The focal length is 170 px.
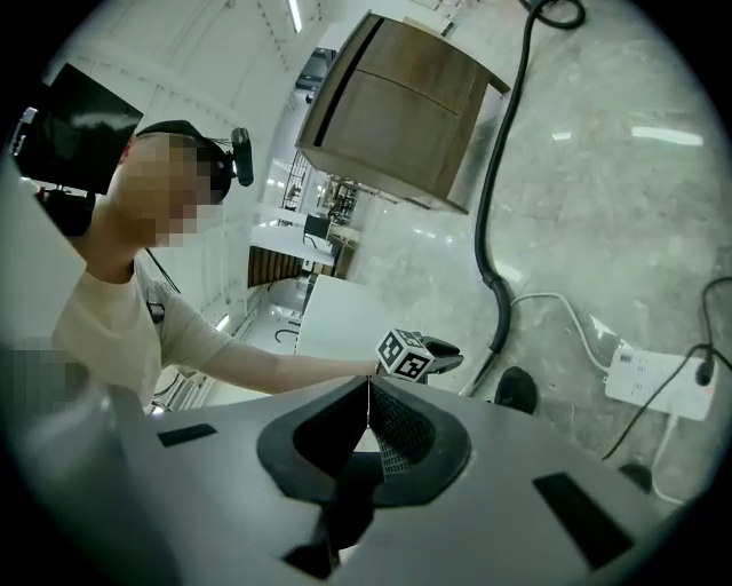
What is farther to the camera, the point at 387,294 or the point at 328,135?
the point at 387,294

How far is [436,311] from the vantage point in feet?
2.483

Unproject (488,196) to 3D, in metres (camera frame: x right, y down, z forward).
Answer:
(0.483, -0.381, 0.548)

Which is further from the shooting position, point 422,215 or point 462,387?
point 422,215

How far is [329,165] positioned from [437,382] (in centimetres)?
105.8

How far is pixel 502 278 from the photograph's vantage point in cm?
46.4

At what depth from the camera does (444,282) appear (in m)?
0.749

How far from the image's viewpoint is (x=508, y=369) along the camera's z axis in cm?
34.7

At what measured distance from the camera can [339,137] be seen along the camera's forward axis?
19.38 inches

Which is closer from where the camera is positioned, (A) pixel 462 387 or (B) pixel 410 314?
(A) pixel 462 387

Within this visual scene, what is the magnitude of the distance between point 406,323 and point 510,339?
2.030ft

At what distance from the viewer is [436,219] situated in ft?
3.072

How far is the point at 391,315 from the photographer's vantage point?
1.223 meters

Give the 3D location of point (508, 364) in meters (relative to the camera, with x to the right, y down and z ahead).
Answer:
(0.393, 0.200, 0.380)

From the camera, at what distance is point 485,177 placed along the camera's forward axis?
547mm

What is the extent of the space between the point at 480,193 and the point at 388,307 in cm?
96.0

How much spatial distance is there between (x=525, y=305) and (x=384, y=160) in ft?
2.176

